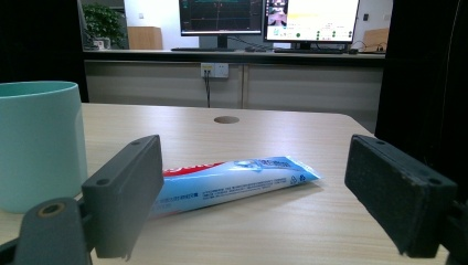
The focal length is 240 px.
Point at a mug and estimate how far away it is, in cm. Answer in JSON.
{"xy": [43, 149], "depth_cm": 18.8}
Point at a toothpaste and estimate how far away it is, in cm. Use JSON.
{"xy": [200, 186], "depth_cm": 20.1}
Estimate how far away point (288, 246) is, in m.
0.172
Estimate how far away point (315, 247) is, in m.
0.171
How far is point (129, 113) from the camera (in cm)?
49.7
